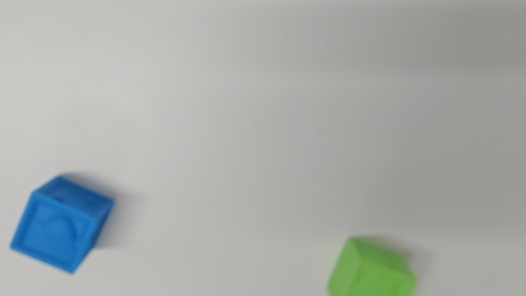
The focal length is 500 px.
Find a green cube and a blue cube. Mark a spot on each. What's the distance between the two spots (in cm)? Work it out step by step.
Green cube: at (372, 284), depth: about 42.9 cm
Blue cube: at (60, 223), depth: about 39.8 cm
Offset across the image: about 25.7 cm
Depth offset = 42.9 - 39.8 = 3.1 cm
Straight-line distance = sqrt(offset across the image^2 + depth offset^2) = sqrt(25.7^2 + 3.1^2) = 25.9 cm
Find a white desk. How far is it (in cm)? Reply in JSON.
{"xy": [278, 75], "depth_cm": 43.0}
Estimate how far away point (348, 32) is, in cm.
42.3
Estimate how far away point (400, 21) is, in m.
0.422
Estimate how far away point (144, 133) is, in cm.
43.8
